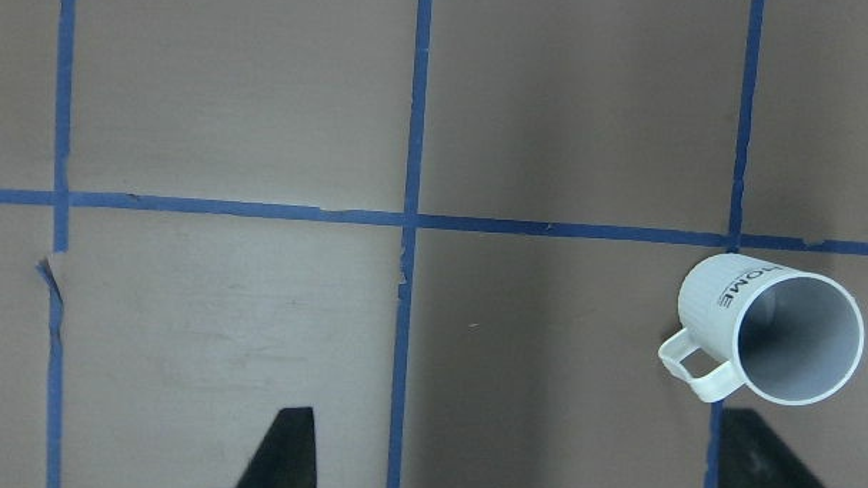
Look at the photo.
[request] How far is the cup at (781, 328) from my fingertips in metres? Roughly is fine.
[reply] approximately 0.39 m
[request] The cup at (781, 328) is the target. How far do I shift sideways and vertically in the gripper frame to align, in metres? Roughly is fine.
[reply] right by 0.22 m / down by 0.08 m
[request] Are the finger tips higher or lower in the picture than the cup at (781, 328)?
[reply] lower
